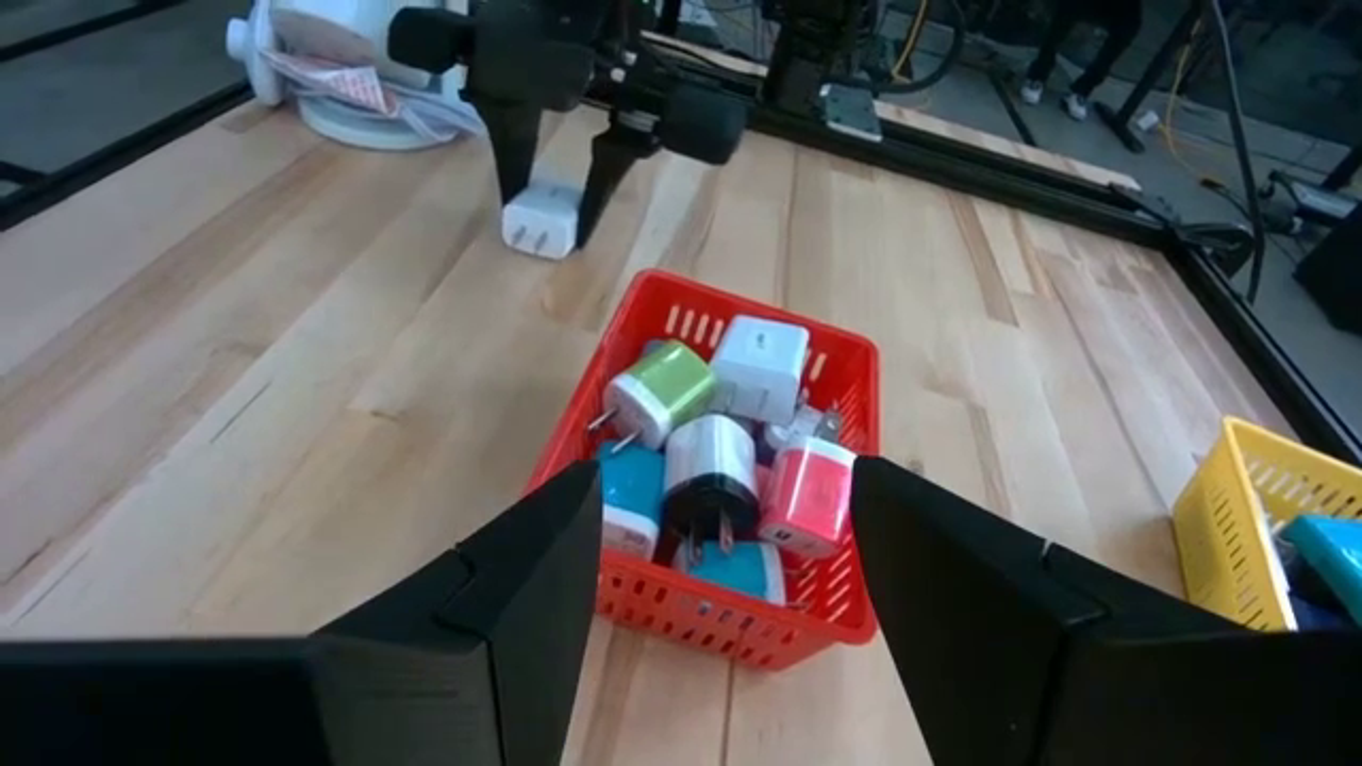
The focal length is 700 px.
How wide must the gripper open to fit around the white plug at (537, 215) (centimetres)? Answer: 4.1cm.
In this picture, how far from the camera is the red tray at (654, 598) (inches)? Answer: 8.8in.
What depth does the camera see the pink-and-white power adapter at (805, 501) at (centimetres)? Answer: 23.8cm.
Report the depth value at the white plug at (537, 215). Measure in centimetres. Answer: 38.7cm.
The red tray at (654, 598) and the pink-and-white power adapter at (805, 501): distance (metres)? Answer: 0.061m.
